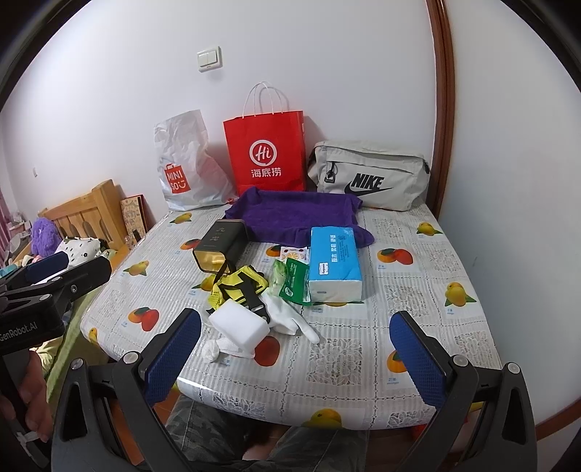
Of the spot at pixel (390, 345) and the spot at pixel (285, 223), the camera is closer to the spot at pixel (390, 345).
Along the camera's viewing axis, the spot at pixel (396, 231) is 54 centimeters out.
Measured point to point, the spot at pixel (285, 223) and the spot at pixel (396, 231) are 29 centimeters apart.
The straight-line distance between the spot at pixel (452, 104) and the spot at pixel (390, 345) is 76 centimeters.
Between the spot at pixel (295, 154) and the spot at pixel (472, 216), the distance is 58 centimeters.
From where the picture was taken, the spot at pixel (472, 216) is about 52 centimeters away.
